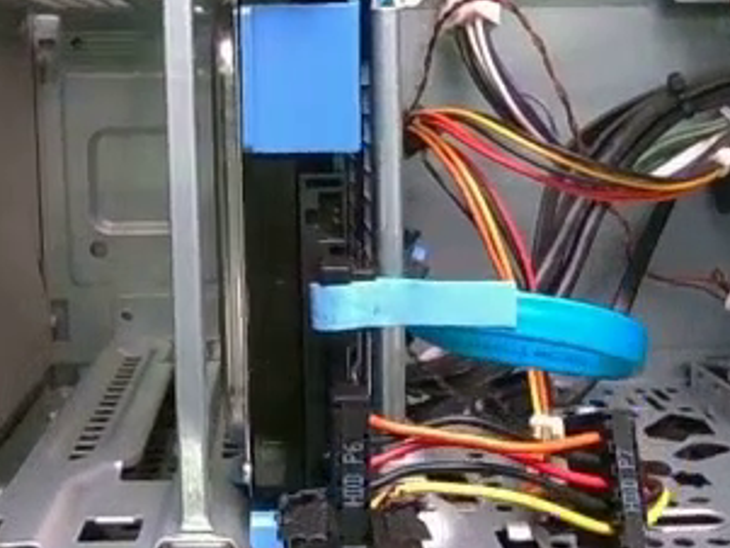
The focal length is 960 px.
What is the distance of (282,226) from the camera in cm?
17.7

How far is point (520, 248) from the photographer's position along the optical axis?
271mm

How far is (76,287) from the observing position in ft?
1.072

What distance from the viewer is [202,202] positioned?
176mm

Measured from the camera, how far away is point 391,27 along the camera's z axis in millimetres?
178

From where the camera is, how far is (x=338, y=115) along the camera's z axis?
0.558 feet

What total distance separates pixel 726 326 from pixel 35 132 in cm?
24.8

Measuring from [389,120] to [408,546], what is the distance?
0.078m

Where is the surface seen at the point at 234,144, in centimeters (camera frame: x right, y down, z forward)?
(-2.5, -2.4, 17.7)

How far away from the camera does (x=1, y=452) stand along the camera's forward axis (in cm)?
25.3

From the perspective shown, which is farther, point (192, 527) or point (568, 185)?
point (568, 185)

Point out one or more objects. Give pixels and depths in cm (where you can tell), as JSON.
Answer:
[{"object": "disk", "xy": [294, 289], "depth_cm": 18.0}, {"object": "metal drive cage", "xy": [105, 452], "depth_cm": 22.7}, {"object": "light blue flat cable", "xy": [483, 321]}]

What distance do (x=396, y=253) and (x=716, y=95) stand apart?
0.438ft

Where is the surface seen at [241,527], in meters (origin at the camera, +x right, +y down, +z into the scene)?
(-0.024, 0.048, 0.187)

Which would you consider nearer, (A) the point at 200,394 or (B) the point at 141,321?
(A) the point at 200,394

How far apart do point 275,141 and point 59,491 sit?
0.302 feet

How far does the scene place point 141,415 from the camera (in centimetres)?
25.4

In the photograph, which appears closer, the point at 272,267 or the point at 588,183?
the point at 272,267
